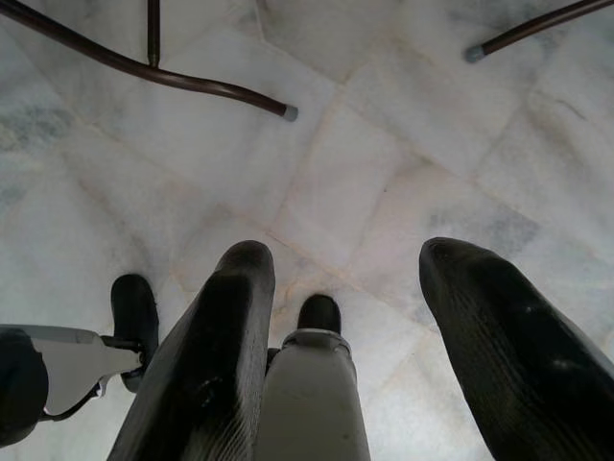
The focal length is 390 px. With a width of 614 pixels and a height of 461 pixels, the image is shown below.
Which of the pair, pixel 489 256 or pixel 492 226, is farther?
pixel 492 226

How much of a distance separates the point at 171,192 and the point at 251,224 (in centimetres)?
15.5

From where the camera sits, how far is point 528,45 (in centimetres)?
67.8

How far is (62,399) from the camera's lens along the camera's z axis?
39.5 centimetres

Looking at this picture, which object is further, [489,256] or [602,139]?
[602,139]

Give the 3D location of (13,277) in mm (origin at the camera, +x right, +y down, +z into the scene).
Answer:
(-522, 88, 682)

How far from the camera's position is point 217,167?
2.233 ft

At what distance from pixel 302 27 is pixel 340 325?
20.79 inches

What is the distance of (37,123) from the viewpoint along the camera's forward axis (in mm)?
703

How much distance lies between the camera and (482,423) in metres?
0.080

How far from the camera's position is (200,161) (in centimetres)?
68.3

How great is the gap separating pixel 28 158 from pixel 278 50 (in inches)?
19.51

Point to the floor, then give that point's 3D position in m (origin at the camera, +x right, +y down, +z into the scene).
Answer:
[403,163], at (0.165, -0.110, 0.668)

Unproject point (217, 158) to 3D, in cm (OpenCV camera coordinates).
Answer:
(-15.9, -12.1, 68.2)

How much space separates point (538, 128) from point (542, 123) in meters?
0.011

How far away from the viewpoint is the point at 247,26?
2.295ft

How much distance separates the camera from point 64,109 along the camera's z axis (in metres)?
0.703
